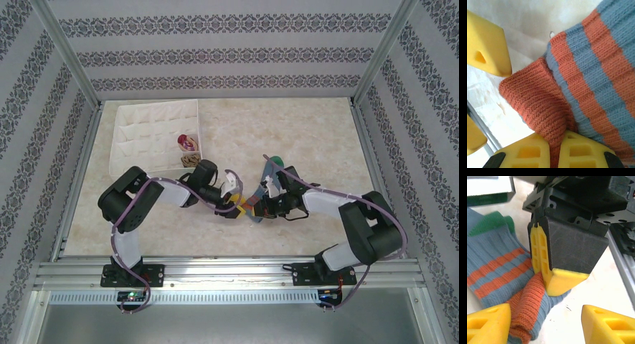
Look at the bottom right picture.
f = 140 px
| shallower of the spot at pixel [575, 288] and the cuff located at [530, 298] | cuff located at [530, 298] |
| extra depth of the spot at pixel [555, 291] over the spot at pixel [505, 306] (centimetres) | 4.2 |
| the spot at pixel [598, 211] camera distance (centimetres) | 11.2 |
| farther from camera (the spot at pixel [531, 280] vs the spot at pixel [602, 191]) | spot at pixel [531, 280] |
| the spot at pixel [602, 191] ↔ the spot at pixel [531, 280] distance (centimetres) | 8.8 |
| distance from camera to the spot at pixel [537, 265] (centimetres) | 13.6 |
